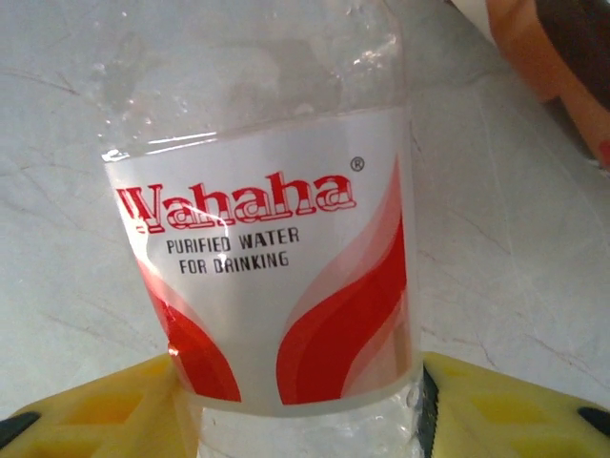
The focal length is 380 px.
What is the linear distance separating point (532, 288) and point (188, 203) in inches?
4.58

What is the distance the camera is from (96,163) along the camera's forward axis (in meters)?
0.14

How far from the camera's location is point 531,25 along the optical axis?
70mm

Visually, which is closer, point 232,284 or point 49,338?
point 232,284

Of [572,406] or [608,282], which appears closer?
[572,406]

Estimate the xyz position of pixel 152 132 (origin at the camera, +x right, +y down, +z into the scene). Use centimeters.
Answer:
(-5.0, -3.4, 12.8)

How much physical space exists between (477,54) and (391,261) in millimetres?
75

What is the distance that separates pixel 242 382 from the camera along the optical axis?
0.231ft

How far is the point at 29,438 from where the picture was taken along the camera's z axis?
5.8 centimetres

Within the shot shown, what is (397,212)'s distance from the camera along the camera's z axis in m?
0.07

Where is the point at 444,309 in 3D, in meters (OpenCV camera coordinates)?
(0.051, 0.028, 0.132)

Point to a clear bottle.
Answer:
(277, 277)

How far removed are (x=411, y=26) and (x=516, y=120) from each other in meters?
0.04

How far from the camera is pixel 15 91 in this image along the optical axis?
0.13 meters

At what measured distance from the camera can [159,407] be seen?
71 millimetres

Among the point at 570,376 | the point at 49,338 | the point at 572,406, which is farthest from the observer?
the point at 49,338

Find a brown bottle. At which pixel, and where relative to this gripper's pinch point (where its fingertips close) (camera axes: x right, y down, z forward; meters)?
(558, 77), offset (0.049, -0.065, -0.020)

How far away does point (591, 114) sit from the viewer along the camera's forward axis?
72 mm

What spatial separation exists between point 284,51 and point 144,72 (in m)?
0.05
